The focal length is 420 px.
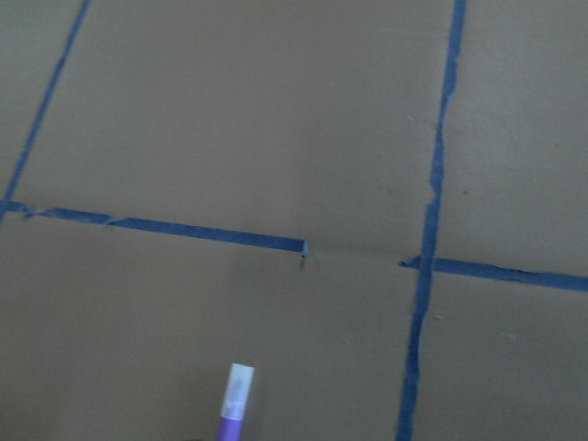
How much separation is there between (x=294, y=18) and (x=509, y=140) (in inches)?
8.90

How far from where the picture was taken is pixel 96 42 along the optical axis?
45.9cm

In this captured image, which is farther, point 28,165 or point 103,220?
point 28,165

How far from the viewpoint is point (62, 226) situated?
15.51 inches

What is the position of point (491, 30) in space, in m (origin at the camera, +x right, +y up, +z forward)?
(0.164, 0.158, 0.354)

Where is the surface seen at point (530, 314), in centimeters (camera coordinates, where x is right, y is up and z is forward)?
(15.7, -6.4, 28.2)

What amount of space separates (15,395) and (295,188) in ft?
0.951

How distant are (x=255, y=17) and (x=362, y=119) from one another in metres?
0.161

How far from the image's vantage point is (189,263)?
0.352 meters

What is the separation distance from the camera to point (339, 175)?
0.345 meters

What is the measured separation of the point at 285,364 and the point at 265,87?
241 mm

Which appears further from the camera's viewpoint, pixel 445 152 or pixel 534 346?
pixel 445 152

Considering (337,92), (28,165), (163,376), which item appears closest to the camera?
(163,376)

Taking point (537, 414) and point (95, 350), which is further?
point (95, 350)

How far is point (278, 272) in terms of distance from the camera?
332 mm

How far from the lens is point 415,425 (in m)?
0.278

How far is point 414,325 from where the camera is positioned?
0.974 feet

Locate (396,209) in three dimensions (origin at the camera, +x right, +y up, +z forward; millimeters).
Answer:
(78, 7, 326)

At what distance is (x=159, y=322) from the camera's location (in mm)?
342

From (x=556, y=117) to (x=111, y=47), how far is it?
0.427 metres

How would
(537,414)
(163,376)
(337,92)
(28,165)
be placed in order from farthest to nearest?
(28,165), (337,92), (163,376), (537,414)

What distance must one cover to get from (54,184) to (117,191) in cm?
7.2

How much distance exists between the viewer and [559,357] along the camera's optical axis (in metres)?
0.271
